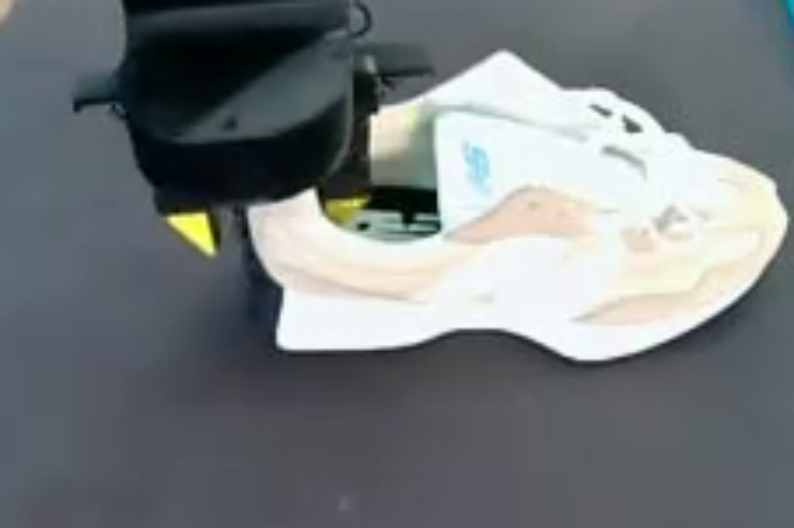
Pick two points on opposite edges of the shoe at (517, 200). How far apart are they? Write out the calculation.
Real size ~ 13.2 cm
Edge pixels: (513, 334), (523, 65)
Apparent size = sqrt((523 - 513)**2 + (334 - 65)**2) = 269 px
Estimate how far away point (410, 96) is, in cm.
45.7
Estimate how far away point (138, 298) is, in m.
0.375
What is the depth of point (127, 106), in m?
0.182
